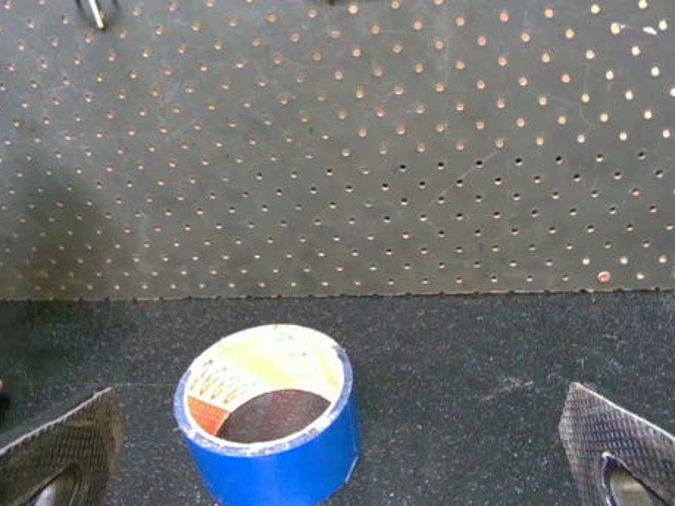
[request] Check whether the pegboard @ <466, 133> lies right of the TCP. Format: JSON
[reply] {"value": true}
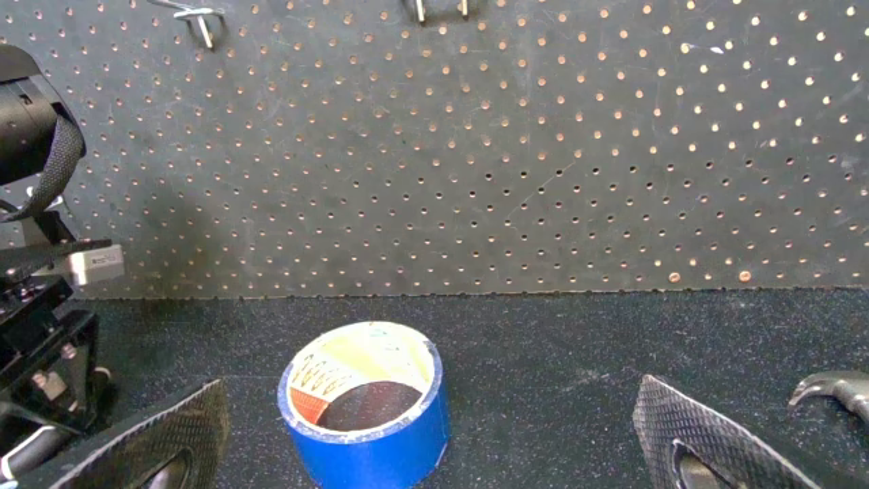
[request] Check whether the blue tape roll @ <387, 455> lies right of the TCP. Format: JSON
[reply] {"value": false}
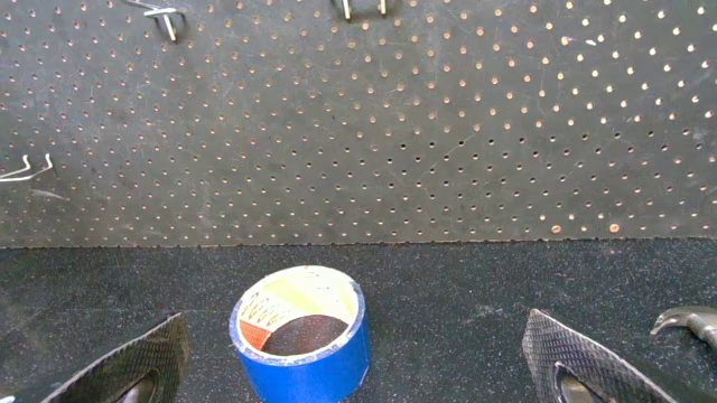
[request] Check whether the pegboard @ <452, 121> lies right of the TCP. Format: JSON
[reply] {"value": true}
